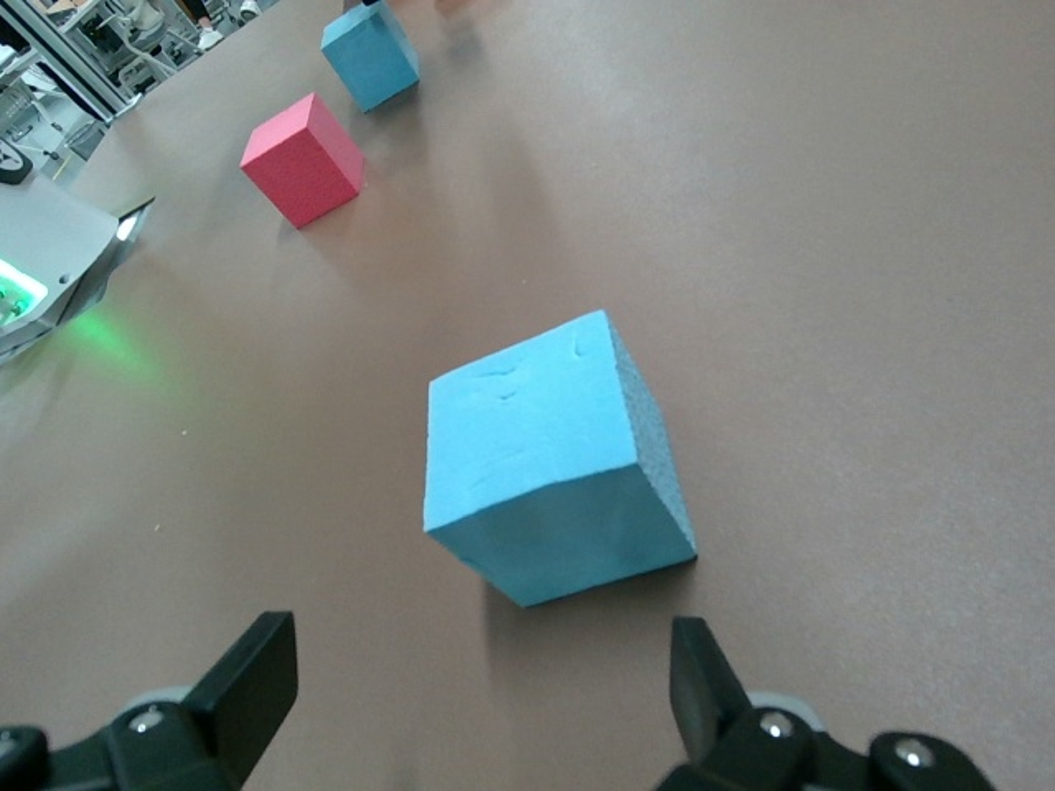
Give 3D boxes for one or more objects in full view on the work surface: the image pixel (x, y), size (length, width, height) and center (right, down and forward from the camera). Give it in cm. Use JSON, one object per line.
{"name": "blue foam cube", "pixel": [551, 475], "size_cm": [6.3, 5.7, 6.0], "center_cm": [1.2, 2.4, 20.2]}

